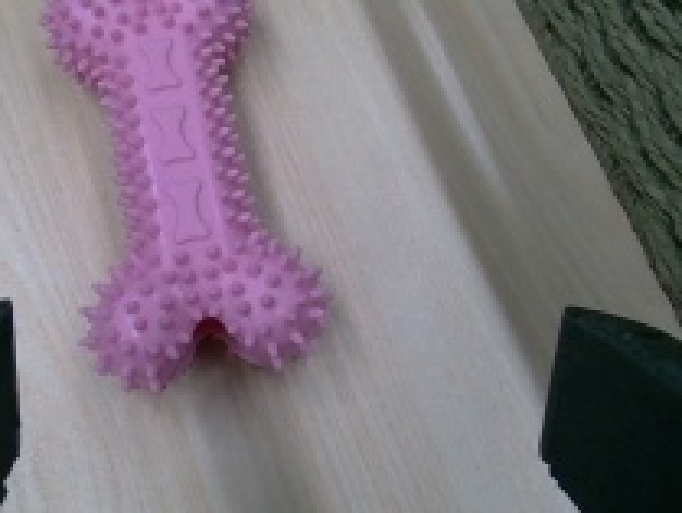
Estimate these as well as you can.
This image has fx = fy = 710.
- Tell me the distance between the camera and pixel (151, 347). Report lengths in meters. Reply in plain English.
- The camera sees pixel (151, 347) at a depth of 0.152 metres.
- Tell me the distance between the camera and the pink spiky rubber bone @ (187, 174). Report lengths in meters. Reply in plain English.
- The camera sees the pink spiky rubber bone @ (187, 174) at a depth of 0.168 metres.
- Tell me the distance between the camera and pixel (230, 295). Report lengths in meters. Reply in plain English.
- The camera sees pixel (230, 295) at a depth of 0.159 metres.
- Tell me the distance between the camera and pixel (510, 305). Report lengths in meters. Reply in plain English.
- The camera sees pixel (510, 305) at a depth of 0.197 metres.
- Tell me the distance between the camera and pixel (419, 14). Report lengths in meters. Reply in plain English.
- The camera sees pixel (419, 14) at a depth of 0.224 metres.
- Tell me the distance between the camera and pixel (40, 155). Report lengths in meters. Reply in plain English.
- The camera sees pixel (40, 155) at a depth of 0.195 metres.
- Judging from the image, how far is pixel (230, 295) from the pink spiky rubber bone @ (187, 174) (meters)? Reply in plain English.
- A string stretched from pixel (230, 295) to the pink spiky rubber bone @ (187, 174) would measure 0.032 metres.
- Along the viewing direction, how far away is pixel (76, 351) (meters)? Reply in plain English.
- The distance between the lens and pixel (76, 351) is 0.178 metres.
